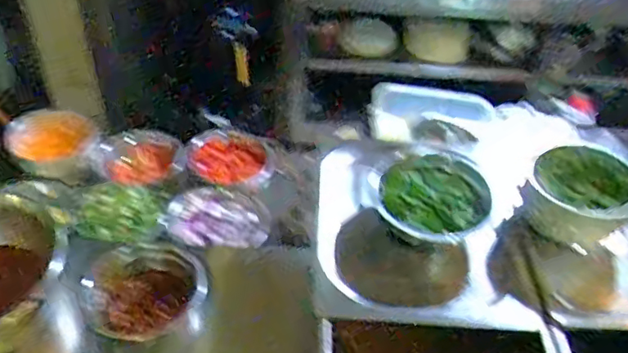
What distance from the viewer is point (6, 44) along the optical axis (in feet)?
5.807

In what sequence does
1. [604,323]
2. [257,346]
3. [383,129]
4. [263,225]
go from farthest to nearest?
1. [383,129]
2. [263,225]
3. [257,346]
4. [604,323]

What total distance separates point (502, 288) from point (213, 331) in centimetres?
37.9

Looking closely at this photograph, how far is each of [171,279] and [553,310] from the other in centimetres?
49.8

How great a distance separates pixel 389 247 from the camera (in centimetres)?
75.2

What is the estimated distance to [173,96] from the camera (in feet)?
6.858

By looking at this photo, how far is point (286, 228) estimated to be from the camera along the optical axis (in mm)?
987

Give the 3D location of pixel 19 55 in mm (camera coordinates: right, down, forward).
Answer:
(-919, -376, 1785)

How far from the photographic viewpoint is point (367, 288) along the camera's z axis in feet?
2.513

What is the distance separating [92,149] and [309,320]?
64.5 centimetres

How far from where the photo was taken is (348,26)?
251.0cm

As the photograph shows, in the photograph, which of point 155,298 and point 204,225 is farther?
point 204,225

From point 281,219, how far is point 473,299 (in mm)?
420

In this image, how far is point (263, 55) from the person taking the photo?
7.041 ft

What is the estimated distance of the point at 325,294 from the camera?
689 millimetres

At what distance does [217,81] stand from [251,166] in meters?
1.071

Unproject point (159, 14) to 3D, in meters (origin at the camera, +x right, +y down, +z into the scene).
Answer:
(-0.532, -0.559, 2.002)

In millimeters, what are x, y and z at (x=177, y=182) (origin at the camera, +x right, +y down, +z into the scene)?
(-264, 12, 1117)

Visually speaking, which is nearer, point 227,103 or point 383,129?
point 383,129

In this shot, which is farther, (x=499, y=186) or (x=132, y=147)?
(x=499, y=186)

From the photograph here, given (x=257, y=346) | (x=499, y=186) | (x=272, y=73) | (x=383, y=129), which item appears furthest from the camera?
(x=272, y=73)

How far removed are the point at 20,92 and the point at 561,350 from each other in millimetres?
1730

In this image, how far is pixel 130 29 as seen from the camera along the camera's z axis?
1.940m
